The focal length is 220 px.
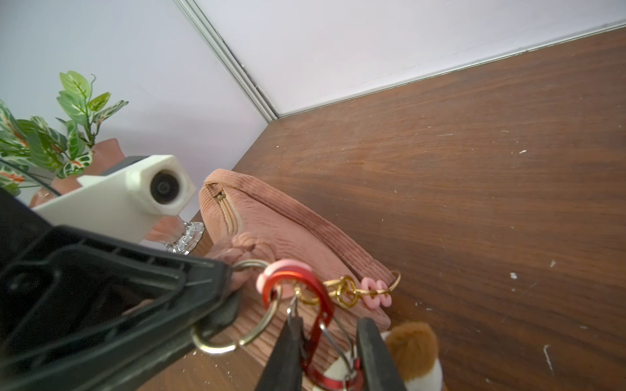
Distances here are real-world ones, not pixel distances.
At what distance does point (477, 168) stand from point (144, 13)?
79.1 cm

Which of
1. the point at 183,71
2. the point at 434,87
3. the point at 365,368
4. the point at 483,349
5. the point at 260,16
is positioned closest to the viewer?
the point at 365,368

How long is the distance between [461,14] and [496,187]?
0.943 ft

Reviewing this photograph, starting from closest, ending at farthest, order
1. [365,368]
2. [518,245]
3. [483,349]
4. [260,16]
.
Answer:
[365,368] < [483,349] < [518,245] < [260,16]

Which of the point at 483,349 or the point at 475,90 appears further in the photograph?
the point at 475,90

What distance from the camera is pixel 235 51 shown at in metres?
0.69

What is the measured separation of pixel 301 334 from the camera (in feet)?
0.25

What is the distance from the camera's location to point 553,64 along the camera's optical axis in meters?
0.28

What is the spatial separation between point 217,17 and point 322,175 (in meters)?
0.55

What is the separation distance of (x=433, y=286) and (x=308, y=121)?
1.862 feet

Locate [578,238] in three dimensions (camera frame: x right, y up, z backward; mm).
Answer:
(196, -29, -154)

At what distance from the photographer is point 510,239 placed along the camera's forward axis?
17.9 cm

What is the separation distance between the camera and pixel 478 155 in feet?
0.82

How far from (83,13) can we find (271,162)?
487 millimetres

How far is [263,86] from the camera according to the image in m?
0.74

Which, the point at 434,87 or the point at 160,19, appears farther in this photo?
the point at 160,19

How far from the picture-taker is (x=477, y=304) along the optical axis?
0.17 m

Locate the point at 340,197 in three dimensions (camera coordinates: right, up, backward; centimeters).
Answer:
(4.5, -0.3, -35.0)

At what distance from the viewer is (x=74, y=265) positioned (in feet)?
0.32

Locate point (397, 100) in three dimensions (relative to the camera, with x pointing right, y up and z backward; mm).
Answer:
(174, 182, -449)

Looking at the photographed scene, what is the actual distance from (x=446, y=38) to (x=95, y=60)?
732 mm

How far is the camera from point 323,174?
0.43m
